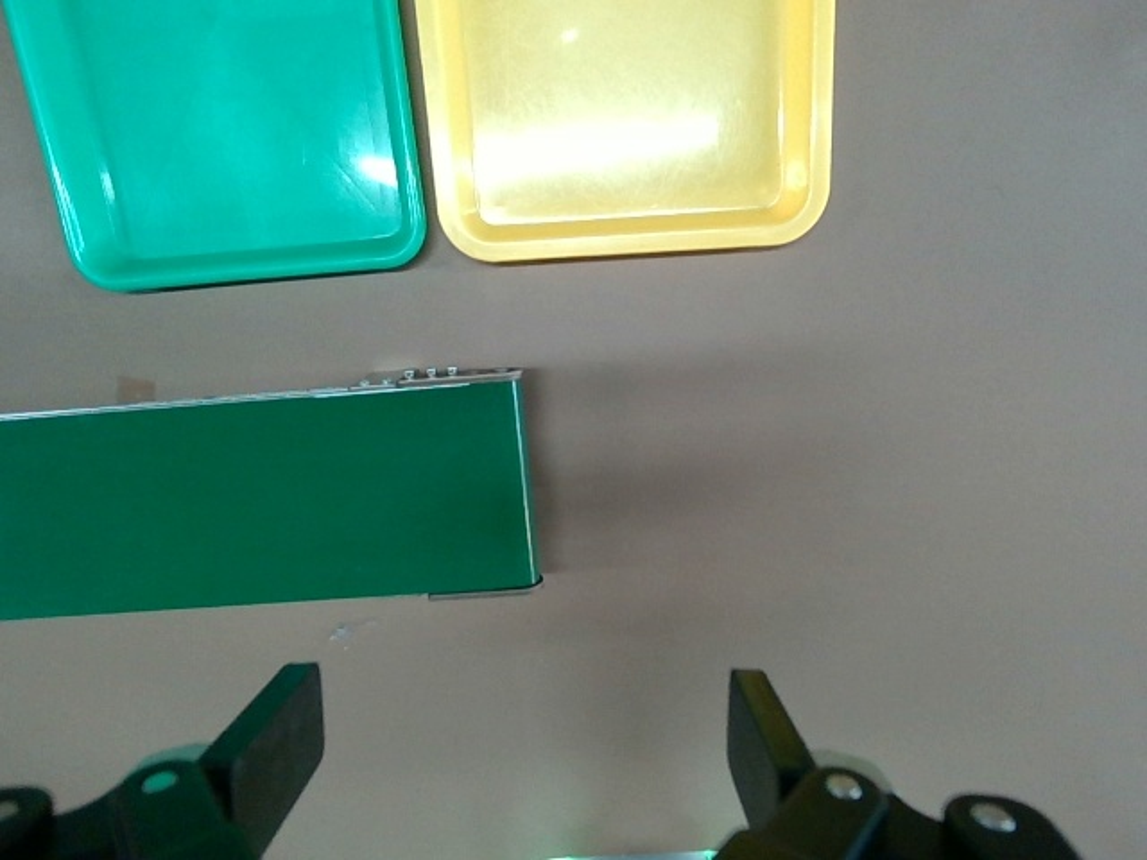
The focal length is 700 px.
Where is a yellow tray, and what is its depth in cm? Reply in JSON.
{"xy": [629, 128], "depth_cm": 48.0}
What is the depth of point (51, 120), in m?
0.464
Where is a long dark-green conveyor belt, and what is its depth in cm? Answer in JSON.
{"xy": [260, 502], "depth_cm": 47.9}
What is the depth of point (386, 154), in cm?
48.6
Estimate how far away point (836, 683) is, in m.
0.594
